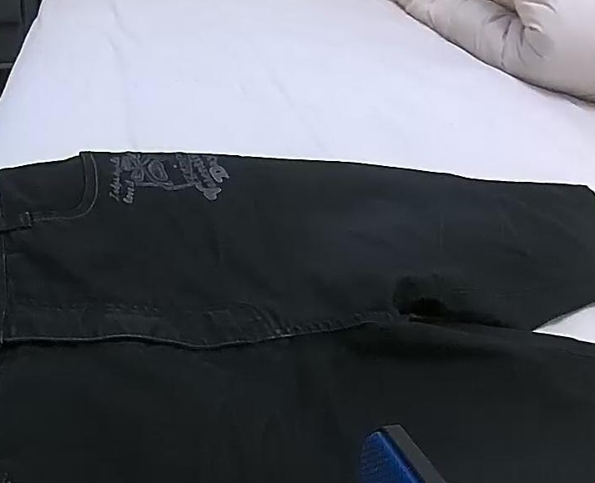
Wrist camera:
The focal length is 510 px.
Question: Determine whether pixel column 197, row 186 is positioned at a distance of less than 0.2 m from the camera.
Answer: no

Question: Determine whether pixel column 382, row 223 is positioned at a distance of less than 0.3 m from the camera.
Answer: no

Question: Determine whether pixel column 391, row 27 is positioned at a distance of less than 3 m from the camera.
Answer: yes

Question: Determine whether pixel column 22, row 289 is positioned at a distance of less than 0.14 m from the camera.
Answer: no

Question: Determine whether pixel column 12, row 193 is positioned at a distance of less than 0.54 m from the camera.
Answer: yes

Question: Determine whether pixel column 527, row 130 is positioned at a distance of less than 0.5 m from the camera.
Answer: no

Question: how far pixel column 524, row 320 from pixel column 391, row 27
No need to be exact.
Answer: ~1.00 m

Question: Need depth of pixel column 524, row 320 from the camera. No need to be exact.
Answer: ~0.44 m

